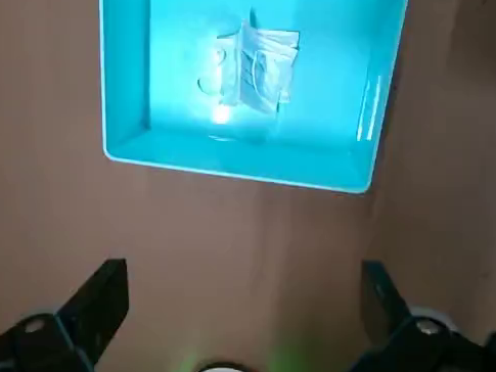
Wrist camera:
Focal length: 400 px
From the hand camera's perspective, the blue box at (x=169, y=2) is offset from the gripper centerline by 17.9 cm up.
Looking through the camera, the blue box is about 50.6 cm away.
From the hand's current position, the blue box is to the left.
